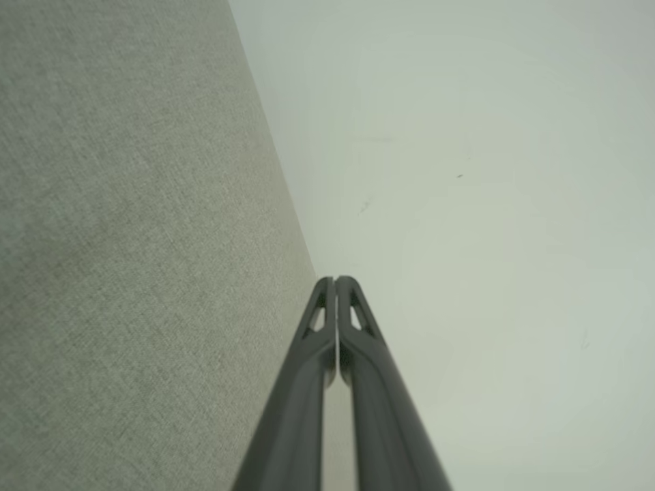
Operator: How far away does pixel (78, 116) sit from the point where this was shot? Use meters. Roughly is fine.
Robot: 0.13 meters.
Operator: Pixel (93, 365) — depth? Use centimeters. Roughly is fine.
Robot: 12 centimeters.
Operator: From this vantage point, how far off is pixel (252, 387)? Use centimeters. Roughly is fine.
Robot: 22 centimeters.
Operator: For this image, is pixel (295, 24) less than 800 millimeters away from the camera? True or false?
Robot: True.
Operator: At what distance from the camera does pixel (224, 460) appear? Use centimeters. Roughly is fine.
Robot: 19 centimeters.
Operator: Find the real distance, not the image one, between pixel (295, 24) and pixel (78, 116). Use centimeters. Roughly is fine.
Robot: 45 centimeters.
